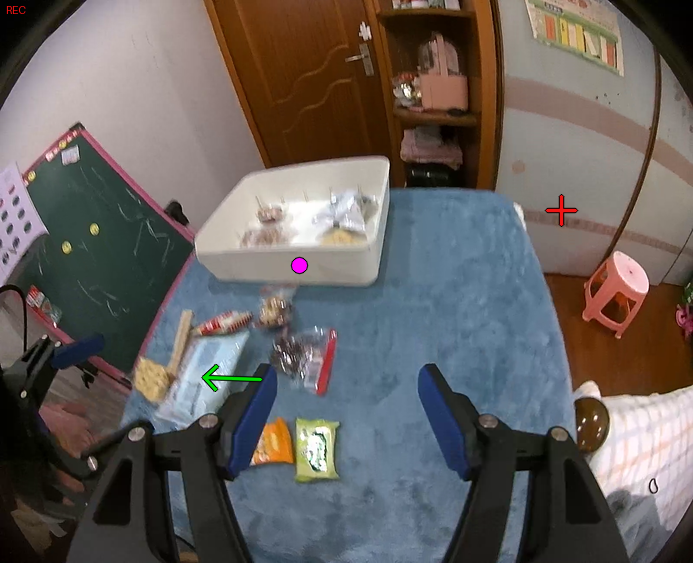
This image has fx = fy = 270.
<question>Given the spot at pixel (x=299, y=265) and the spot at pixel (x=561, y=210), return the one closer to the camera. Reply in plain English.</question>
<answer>It looks like the spot at pixel (x=299, y=265) is nearer.</answer>
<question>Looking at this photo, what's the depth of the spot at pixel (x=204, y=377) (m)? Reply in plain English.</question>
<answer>That's 0.28 m.</answer>
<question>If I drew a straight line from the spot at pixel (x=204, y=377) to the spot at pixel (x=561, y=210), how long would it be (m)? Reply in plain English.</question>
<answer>Around 1.25 m, point to point.</answer>
